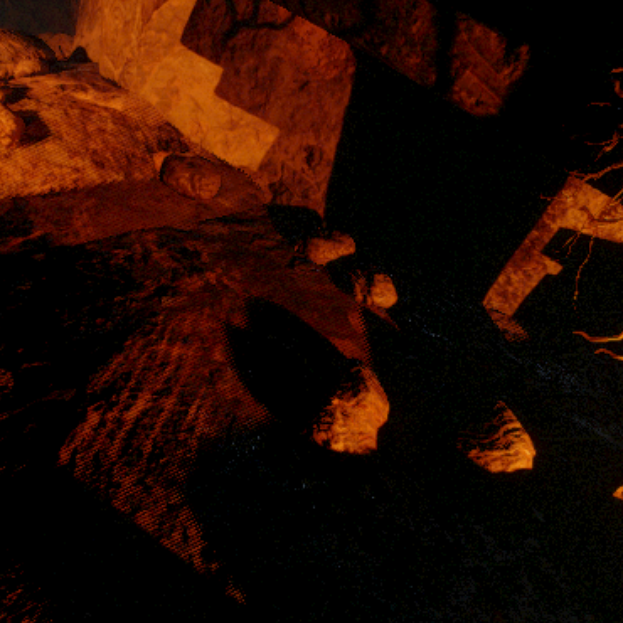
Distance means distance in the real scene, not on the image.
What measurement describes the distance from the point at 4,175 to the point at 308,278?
45.8 inches

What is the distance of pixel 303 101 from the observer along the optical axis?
7.38 feet

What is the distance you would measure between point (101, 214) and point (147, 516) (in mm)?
1187

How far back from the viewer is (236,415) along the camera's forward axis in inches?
60.6

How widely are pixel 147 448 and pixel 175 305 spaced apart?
56cm

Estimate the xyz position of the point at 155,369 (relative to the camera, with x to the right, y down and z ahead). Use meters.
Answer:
(-0.46, 0.17, 1.61)

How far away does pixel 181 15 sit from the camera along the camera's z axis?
2.21 m

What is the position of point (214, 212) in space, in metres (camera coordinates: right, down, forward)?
(-0.41, -0.42, 2.25)

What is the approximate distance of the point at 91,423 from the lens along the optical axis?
1.38m

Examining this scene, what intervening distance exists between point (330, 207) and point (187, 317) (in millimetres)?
947

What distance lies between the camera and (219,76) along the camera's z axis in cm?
223

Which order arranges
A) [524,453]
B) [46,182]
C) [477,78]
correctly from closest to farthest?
1. [524,453]
2. [477,78]
3. [46,182]

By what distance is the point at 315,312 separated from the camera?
78.0 inches

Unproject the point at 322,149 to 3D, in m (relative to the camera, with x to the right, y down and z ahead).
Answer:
(0.05, -0.72, 2.33)

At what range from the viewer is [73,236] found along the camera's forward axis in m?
1.89

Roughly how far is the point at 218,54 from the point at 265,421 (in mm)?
1554

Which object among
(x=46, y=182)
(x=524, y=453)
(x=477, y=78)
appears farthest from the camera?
(x=46, y=182)

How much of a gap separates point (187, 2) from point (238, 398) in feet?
5.53

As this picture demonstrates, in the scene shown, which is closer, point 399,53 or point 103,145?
point 399,53

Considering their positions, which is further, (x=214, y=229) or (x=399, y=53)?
(x=214, y=229)

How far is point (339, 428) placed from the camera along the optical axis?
57.9 inches

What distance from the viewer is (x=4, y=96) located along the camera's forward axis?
2.07 meters
